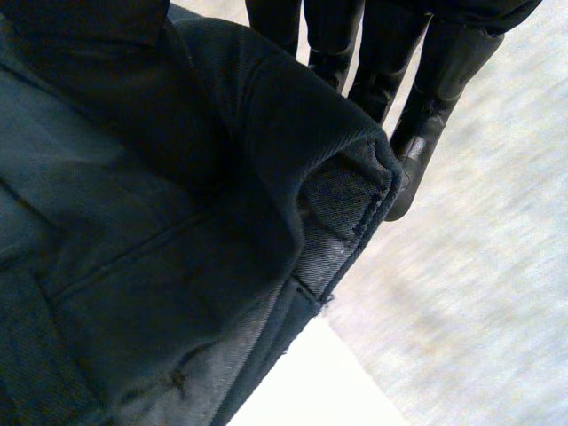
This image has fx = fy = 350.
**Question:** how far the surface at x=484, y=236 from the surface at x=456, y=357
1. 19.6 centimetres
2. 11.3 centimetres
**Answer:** 1.

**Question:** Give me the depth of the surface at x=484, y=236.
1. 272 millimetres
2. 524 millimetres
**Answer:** 2.

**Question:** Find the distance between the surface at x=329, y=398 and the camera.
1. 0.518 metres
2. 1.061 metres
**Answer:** 1.

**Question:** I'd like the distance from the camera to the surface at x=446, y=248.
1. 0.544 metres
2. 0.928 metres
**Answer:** 1.

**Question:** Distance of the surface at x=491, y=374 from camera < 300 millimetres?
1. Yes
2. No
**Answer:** 2.

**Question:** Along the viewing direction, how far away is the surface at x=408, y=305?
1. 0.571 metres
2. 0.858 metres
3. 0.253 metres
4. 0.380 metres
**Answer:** 1.

